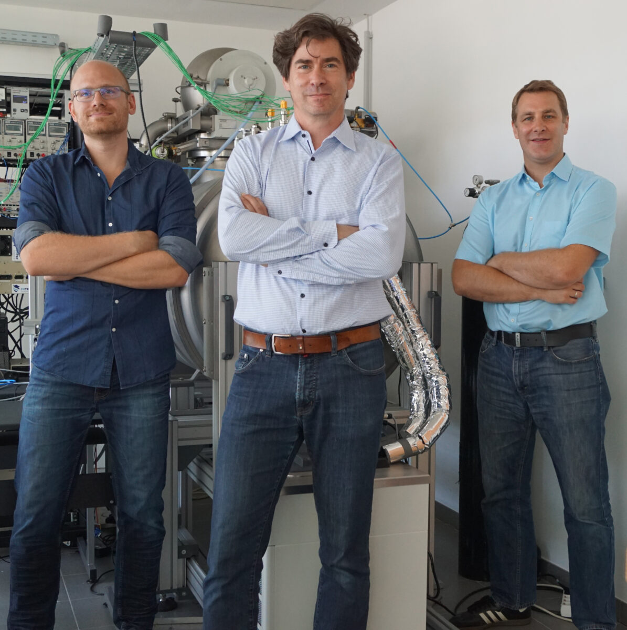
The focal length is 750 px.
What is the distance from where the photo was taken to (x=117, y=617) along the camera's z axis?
2367mm

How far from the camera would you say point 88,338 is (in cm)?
215

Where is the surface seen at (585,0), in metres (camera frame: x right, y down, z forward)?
(1.01, -1.17, 2.80)

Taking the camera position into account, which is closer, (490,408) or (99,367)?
(99,367)

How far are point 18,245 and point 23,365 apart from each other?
1.59m

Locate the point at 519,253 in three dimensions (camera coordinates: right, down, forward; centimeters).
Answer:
(67, -20, 243)

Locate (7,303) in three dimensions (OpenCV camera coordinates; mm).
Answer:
(-1837, -68, 4504)

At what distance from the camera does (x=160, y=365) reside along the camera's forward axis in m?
2.21

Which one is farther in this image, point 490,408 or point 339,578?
point 490,408

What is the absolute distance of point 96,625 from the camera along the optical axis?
267cm

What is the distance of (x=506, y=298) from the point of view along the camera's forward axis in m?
2.44

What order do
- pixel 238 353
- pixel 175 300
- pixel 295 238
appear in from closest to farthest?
1. pixel 295 238
2. pixel 238 353
3. pixel 175 300

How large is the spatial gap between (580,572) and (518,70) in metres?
2.00

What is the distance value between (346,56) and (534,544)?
178cm

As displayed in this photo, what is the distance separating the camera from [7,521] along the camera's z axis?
10.3 ft

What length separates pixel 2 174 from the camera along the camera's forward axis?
13.7 feet

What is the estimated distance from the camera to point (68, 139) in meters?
4.08

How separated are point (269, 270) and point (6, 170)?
9.60 ft

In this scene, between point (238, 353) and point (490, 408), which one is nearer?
point (238, 353)

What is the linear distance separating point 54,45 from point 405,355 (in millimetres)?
3353

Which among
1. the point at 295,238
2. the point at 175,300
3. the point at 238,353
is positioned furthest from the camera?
the point at 175,300

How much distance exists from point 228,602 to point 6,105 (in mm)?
3435

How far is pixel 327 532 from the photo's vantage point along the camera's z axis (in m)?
1.86
